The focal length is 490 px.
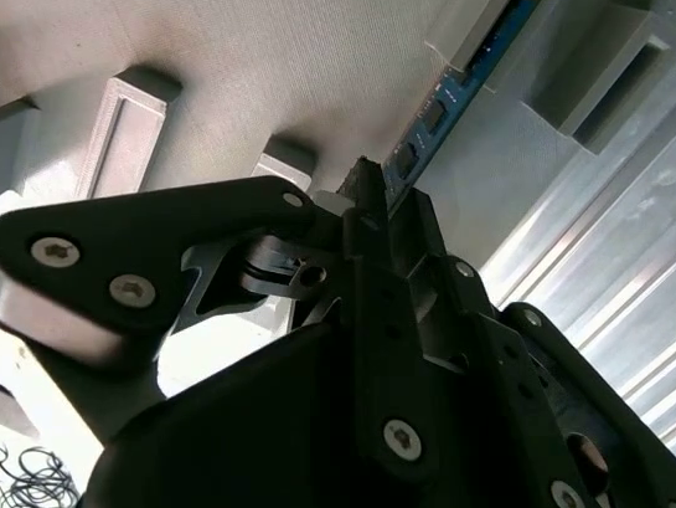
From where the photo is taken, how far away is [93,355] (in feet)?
0.232

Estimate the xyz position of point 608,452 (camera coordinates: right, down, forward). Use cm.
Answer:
(5.3, 3.9, 9.5)

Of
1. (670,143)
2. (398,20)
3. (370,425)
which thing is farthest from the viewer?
(670,143)

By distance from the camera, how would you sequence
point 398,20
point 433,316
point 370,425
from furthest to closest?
point 398,20
point 433,316
point 370,425

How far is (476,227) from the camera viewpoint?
17.5cm

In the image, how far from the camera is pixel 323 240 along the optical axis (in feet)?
0.375

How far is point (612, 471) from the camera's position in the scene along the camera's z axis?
9.3 centimetres

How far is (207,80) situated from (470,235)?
103 mm

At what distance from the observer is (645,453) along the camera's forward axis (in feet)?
0.300

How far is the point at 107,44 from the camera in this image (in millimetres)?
144

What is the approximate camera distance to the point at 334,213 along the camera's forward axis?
0.407ft

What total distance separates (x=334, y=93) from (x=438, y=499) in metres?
0.118

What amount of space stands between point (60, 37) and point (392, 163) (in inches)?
4.20

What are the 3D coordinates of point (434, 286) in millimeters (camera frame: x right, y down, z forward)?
(24, 8, 121)

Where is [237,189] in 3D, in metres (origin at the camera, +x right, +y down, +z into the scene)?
(-0.022, -0.014, 0.109)

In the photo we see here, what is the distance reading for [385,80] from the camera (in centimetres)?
14.7

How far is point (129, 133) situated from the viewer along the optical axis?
0.489ft

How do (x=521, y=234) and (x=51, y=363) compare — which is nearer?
(x=51, y=363)

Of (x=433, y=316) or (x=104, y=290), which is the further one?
(x=433, y=316)

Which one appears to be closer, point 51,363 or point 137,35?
point 51,363

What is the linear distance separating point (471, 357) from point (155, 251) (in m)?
0.061

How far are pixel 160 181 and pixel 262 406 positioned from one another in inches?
4.66

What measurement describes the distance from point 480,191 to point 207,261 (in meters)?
0.105
